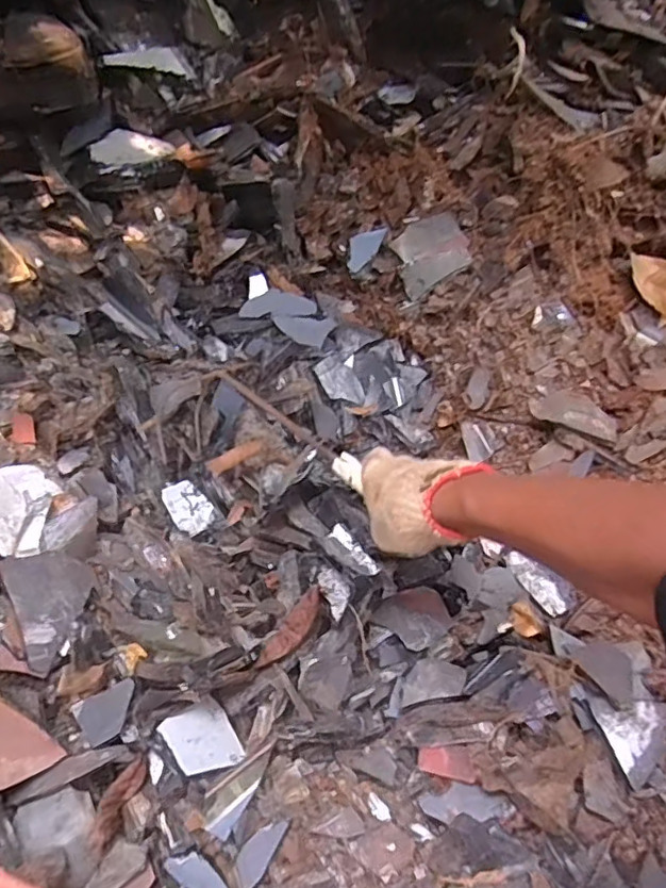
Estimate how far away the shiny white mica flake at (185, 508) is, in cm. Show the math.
Edges: (169, 484), (203, 532)
True span ≈ 6.9 cm
Span in pixels = sqrt((203 - 169)^2 + (532 - 484)^2) = 59 px
Focal length ≈ 610 px
Distance from the camera = focal length * true span / span in pixels = 610 * 6.9 / 59 = 71.3 cm
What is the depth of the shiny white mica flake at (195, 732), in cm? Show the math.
Edges: (194, 704), (226, 768)
True span ≈ 6.6 cm
Span in pixels = sqrt((226 - 194)^2 + (768 - 704)^2) = 72 px
Distance from the camera = focal length * true span / span in pixels = 610 * 6.6 / 72 = 55.9 cm
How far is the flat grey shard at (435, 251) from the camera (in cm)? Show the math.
Edges: (401, 278), (468, 239)
True span ≈ 11.0 cm
Span in pixels = sqrt((468 - 401)^2 + (278 - 239)^2) = 78 px
Distance from the camera = focal length * true span / span in pixels = 610 * 11.0 / 78 = 86.0 cm
